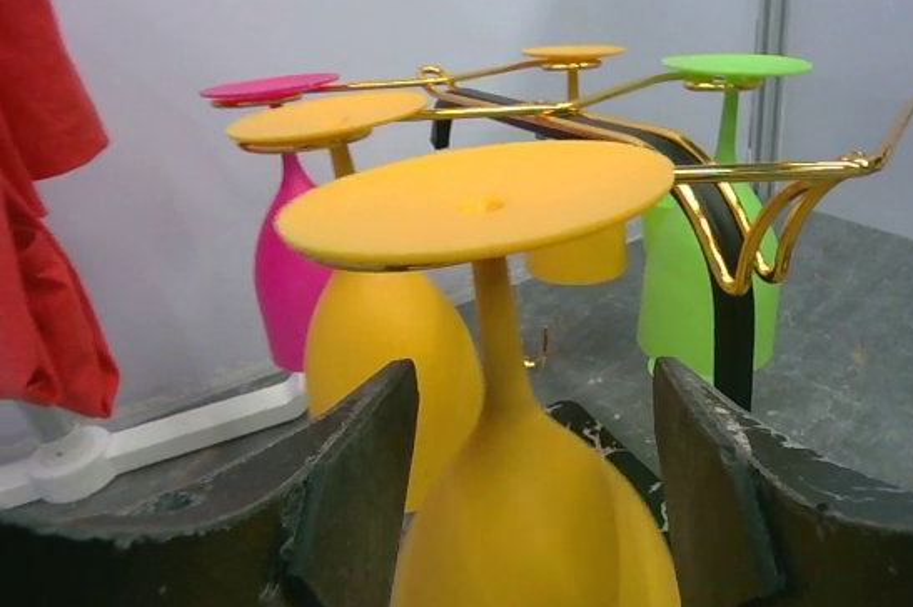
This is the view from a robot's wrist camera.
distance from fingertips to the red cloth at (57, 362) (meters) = 0.274
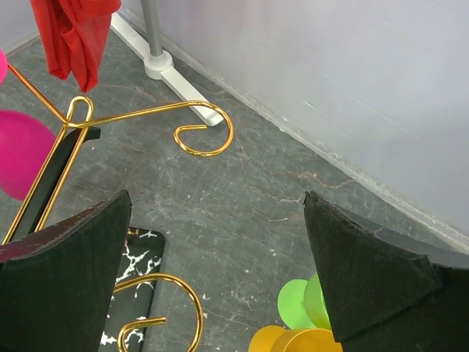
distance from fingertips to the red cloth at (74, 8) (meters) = 0.270
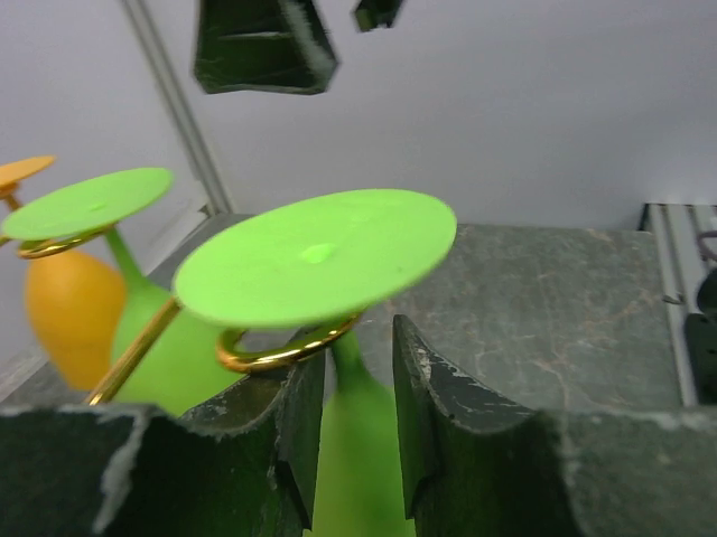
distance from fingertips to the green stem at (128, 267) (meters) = 0.146
